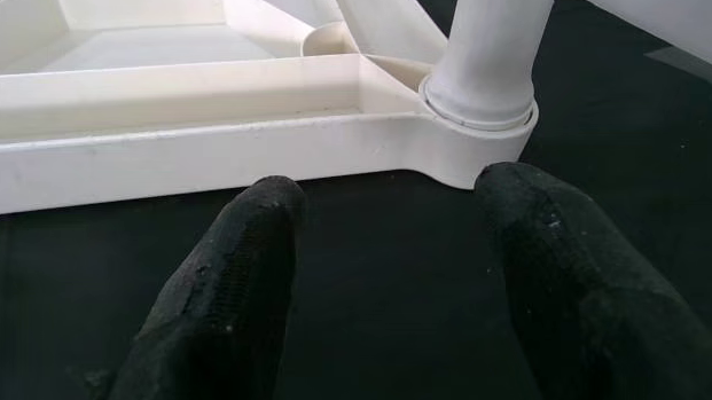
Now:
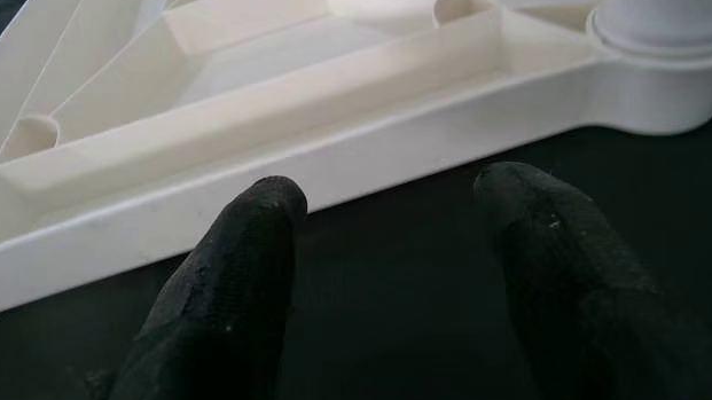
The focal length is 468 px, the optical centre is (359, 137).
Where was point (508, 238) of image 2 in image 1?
on the gripper
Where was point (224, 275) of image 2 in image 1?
on the gripper
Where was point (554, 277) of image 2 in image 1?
on the gripper
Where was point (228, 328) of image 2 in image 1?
on the gripper
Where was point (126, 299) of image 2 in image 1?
out of view
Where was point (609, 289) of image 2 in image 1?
on the gripper
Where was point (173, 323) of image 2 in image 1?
on the gripper
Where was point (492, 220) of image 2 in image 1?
on the gripper
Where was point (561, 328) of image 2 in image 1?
on the gripper
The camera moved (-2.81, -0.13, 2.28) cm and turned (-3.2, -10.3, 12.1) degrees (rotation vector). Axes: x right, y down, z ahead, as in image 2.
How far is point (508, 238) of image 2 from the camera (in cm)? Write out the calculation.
Same point in image 1: it moves with the camera, so can't triangulate
Depth ≈ 8.0 cm
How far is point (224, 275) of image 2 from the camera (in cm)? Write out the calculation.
Same point in image 1: it moves with the camera, so can't triangulate
Depth ≈ 6.6 cm
